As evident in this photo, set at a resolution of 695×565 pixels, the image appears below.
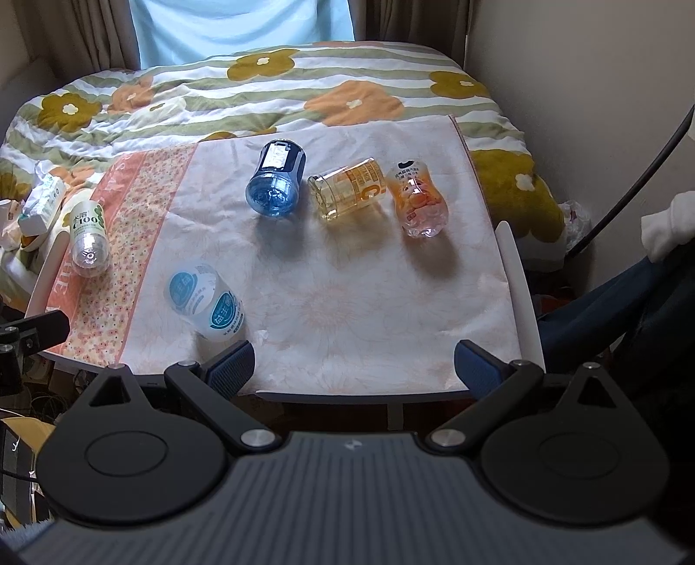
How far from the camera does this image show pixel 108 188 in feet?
1.405

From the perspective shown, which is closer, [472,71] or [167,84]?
[167,84]

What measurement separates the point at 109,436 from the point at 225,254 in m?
0.343

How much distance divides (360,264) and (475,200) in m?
0.184

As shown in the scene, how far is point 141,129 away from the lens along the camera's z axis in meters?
0.843

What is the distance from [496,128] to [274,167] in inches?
25.21

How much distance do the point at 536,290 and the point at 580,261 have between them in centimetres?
20.9

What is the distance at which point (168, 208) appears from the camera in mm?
410

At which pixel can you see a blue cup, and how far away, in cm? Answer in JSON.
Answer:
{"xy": [275, 185], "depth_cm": 36.0}

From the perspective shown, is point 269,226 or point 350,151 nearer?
point 269,226

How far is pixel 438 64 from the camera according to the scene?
1044 millimetres

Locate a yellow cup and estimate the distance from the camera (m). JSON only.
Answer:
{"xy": [349, 188], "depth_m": 0.357}

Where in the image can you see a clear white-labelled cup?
[203,306]

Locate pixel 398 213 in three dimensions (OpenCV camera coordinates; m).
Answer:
(0.052, -0.064, 0.362)

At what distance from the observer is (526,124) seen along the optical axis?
3.015ft

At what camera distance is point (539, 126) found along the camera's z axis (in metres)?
0.849

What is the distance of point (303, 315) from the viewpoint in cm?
33.0

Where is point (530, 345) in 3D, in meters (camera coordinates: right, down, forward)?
(0.177, 0.075, 0.280)

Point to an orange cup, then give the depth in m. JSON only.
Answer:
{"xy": [416, 204], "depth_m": 0.340}

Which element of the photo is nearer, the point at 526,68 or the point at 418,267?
the point at 418,267

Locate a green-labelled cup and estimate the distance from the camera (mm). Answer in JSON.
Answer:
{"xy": [88, 239], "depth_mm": 320}

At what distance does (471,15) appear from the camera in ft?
3.351
